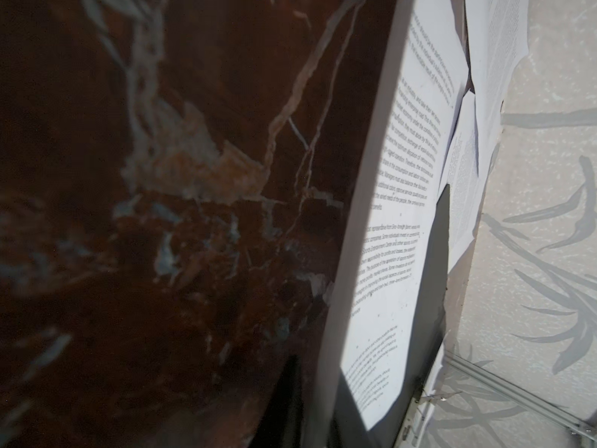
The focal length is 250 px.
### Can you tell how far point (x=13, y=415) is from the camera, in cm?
About 4.8 centimeters

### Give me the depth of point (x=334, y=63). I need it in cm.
About 8.7 centimeters

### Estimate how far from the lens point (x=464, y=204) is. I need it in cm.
About 33.8 centimeters

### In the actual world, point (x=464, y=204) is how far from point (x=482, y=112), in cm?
About 11.0 centimeters

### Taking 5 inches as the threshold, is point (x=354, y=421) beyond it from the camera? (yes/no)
No

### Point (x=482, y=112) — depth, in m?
About 0.289 meters

